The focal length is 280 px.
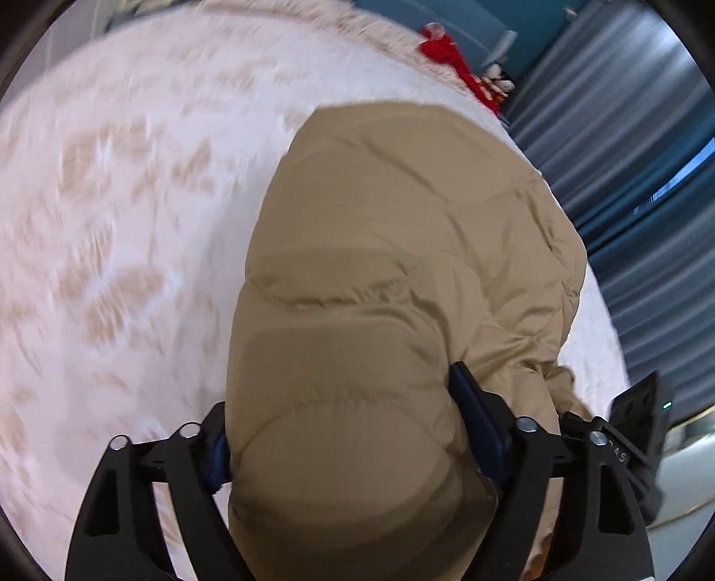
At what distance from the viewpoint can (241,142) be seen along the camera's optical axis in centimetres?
23.1

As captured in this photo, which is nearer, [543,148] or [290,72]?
[290,72]

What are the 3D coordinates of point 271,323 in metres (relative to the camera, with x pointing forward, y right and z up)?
(0.090, -0.030, -0.008)

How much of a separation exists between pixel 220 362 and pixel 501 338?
15.4 cm

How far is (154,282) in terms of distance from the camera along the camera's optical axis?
0.144 m

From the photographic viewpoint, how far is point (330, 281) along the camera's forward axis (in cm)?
9.6

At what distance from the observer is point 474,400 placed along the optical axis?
0.281 ft

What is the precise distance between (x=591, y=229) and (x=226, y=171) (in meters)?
1.548

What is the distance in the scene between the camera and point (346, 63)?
0.503 m

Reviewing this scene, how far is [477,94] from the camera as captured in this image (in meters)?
1.064

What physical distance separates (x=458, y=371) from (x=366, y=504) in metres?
0.061

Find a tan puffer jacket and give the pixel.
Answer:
[401,214]

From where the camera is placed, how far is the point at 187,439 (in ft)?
0.207

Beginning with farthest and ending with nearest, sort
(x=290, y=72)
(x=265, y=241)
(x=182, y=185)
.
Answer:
1. (x=290, y=72)
2. (x=182, y=185)
3. (x=265, y=241)

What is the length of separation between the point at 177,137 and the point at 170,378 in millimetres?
234

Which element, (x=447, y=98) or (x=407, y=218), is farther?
(x=447, y=98)

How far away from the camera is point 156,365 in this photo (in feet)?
0.411

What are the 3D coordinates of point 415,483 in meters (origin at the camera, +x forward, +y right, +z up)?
(0.065, 0.016, -0.052)
